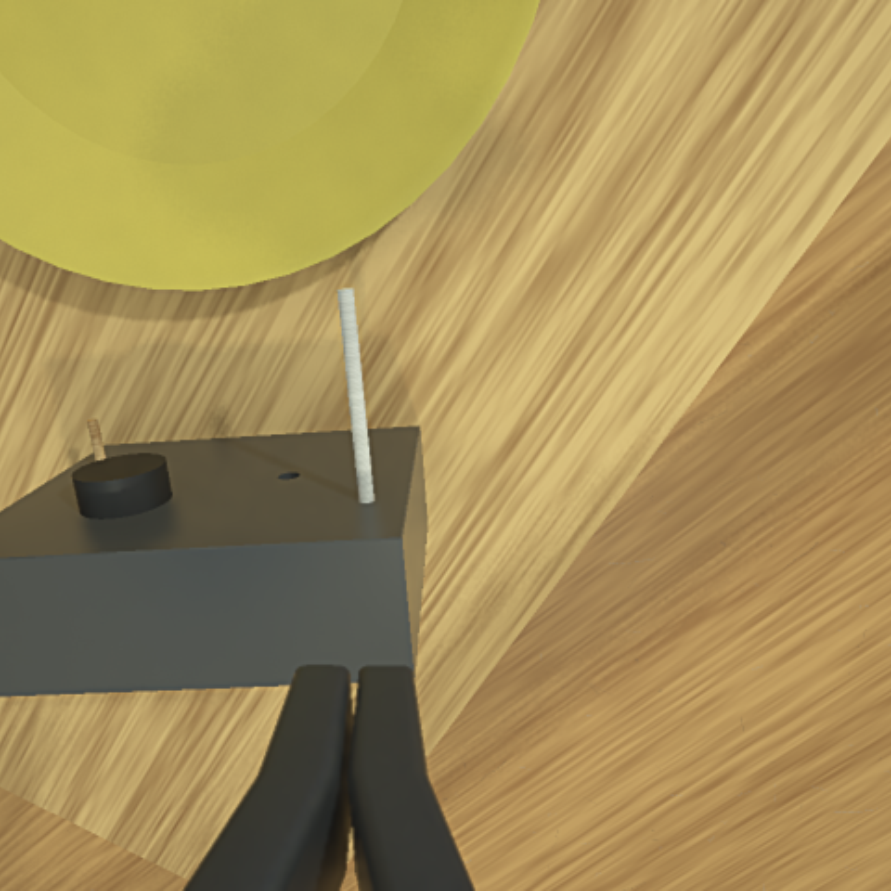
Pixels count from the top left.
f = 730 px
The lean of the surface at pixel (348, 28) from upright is 90°.
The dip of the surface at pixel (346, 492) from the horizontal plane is 90°.
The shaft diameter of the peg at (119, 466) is 3 centimeters.
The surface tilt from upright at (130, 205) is 69°.
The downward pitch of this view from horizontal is 73°.
